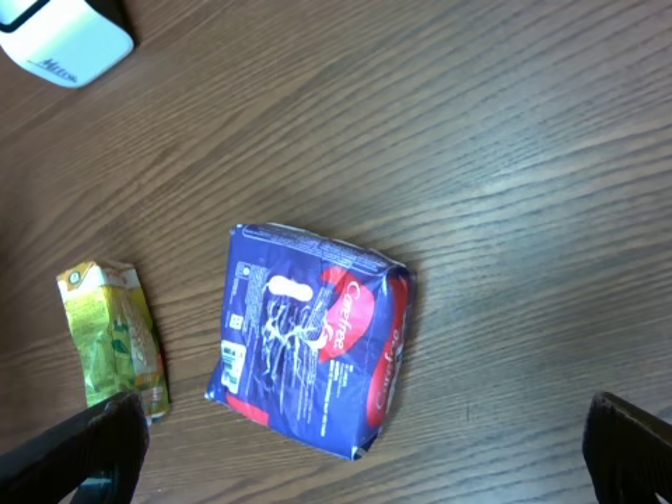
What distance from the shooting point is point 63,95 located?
1.464 ft

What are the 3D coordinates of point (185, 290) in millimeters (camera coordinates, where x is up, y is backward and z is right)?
(-33, -394, -127)

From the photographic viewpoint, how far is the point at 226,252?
377 millimetres

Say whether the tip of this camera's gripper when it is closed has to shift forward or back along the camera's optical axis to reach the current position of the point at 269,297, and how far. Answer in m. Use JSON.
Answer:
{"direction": "forward", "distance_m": 0.196}

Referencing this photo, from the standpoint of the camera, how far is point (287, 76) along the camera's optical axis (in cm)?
35.1

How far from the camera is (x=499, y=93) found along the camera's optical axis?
0.290m

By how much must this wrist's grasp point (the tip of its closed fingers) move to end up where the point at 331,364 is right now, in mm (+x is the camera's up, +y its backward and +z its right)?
(-33, -180, -8)

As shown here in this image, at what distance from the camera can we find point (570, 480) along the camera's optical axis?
0.909ft

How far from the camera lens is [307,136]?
1.133ft

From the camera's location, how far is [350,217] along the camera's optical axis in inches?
13.10

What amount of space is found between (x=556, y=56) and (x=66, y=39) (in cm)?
37.3

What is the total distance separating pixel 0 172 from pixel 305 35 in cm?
36.1

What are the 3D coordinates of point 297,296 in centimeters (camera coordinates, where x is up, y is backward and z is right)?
(-2.7, -28.2, -2.3)

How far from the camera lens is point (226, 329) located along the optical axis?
30.7cm

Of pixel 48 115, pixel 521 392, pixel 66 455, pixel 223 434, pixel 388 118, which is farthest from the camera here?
pixel 48 115

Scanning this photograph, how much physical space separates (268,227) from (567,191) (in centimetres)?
19.5

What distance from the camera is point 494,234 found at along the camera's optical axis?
0.293 meters

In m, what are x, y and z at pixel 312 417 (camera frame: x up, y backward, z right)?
(-0.102, -0.281, -0.014)

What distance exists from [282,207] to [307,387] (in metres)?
0.141

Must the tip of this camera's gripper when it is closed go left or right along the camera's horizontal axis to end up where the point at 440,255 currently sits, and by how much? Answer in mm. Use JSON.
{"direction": "right", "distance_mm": 66}

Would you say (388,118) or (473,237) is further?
(388,118)

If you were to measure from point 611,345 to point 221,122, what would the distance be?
0.326m

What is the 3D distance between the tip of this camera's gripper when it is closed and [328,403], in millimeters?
191

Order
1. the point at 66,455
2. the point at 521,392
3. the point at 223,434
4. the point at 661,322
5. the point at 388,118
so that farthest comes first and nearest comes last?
the point at 223,434, the point at 388,118, the point at 521,392, the point at 661,322, the point at 66,455

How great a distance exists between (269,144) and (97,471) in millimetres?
302

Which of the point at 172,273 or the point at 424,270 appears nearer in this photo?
the point at 424,270

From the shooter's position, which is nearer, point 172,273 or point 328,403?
point 328,403
